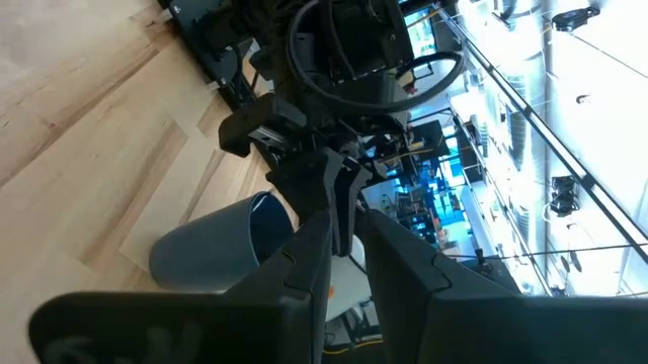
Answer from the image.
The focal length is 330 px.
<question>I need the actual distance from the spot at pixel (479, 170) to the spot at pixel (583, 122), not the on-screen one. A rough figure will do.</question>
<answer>About 1.3 m.</answer>
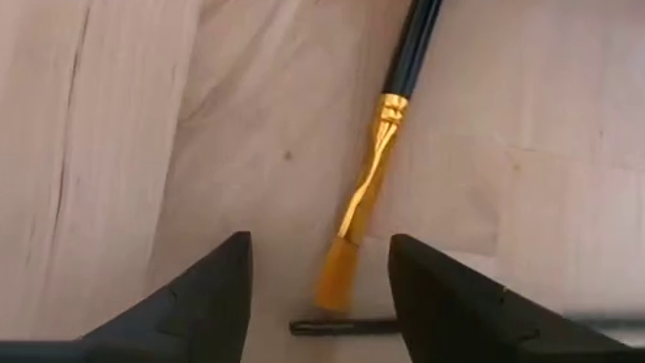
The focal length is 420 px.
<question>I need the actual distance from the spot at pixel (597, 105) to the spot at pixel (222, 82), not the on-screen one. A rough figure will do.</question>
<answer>About 0.1 m.</answer>
